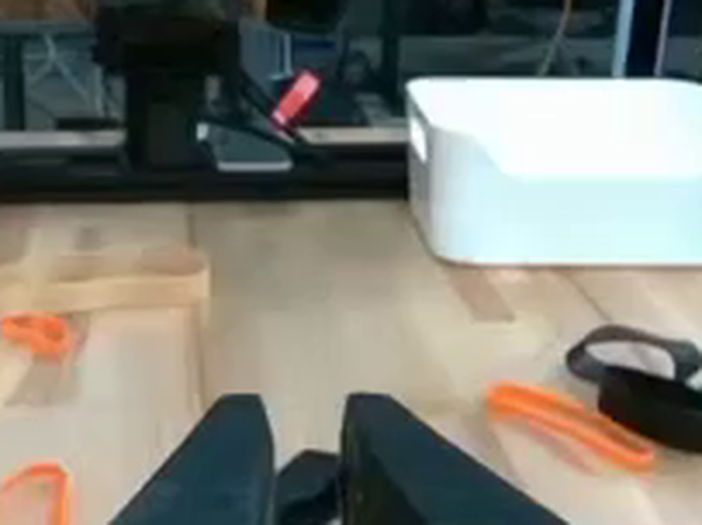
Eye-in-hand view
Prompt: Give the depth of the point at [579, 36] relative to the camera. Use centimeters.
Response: ~426.8 cm

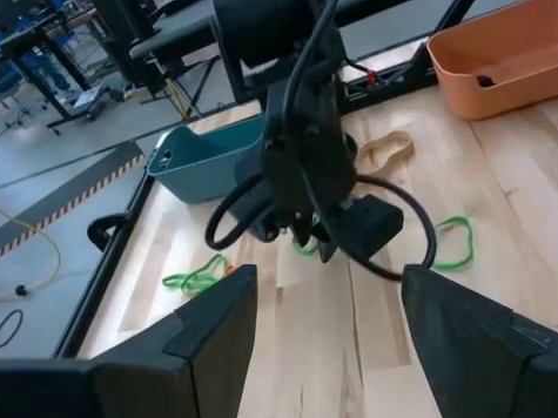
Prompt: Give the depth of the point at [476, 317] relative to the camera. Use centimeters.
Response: ~7.0 cm

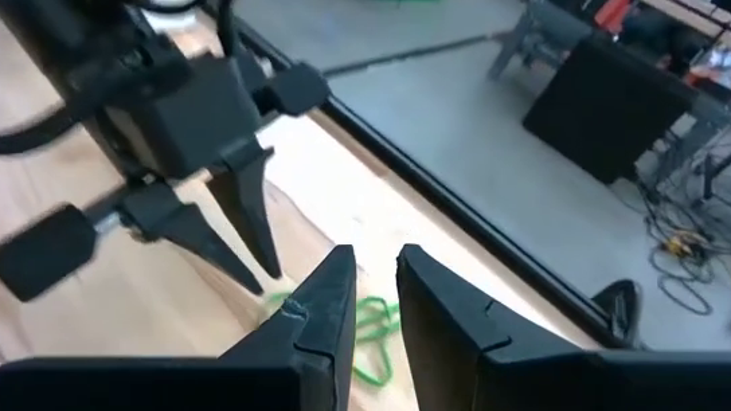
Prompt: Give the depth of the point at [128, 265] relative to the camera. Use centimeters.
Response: ~29.8 cm

